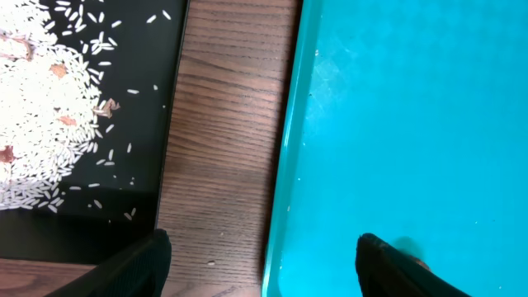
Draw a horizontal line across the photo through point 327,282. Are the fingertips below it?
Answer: No.
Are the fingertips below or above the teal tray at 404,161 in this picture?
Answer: The fingertips appear below the teal tray at 404,161 in the picture.
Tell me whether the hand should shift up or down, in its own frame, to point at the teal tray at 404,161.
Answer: Move down.
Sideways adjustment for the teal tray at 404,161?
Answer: 10.9 cm to the right, more or less.
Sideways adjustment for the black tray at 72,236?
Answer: 12.4 cm to the left, more or less.
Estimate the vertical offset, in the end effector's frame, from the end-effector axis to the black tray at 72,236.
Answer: Move the gripper 5.4 cm down.
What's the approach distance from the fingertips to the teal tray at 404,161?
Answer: Roughly 11.2 cm ahead of the tips.
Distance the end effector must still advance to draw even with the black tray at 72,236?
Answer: Roughly 5.8 cm.
